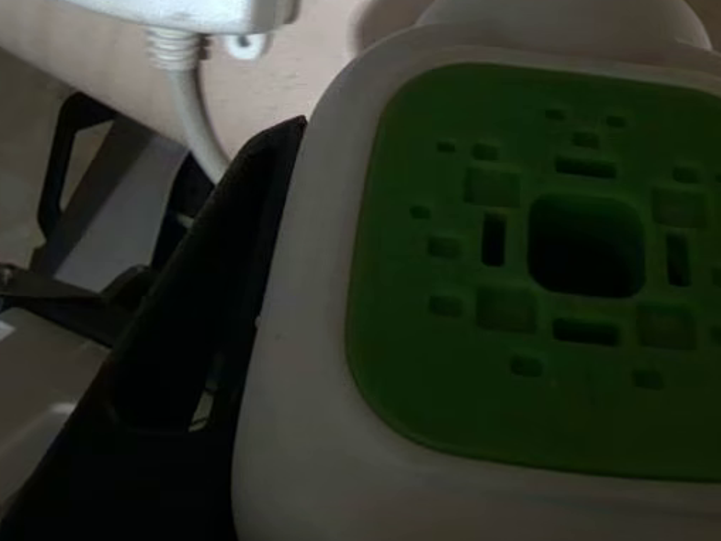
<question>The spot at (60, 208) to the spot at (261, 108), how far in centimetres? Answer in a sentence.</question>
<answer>The distance of the spot at (60, 208) from the spot at (261, 108) is about 79.6 centimetres.</answer>
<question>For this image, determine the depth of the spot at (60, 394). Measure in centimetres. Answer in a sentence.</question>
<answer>In camera coordinates, the spot at (60, 394) has a depth of 42.8 centimetres.</answer>
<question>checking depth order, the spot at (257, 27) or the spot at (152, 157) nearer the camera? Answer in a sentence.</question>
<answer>Of the spot at (257, 27) and the spot at (152, 157), the lower depth value goes to the spot at (257, 27).</answer>
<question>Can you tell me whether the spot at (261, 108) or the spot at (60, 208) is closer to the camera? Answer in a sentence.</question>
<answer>Comparing how far the spot at (261, 108) and the spot at (60, 208) are from the camera, the nearer is the spot at (261, 108).</answer>
